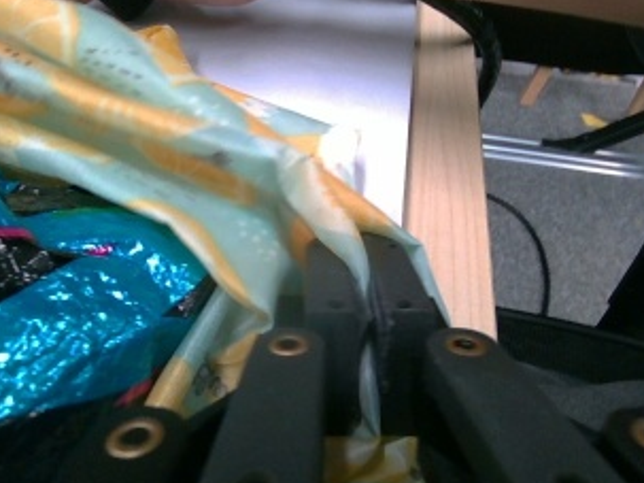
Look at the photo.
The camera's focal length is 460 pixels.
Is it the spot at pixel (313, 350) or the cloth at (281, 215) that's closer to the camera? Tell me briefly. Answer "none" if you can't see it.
The spot at pixel (313, 350) is the nearer one.
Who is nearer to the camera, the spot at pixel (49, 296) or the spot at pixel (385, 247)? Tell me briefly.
The spot at pixel (49, 296) is closest.
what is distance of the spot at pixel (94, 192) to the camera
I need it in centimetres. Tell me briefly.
The camera is 12.1 centimeters from the spot at pixel (94, 192).
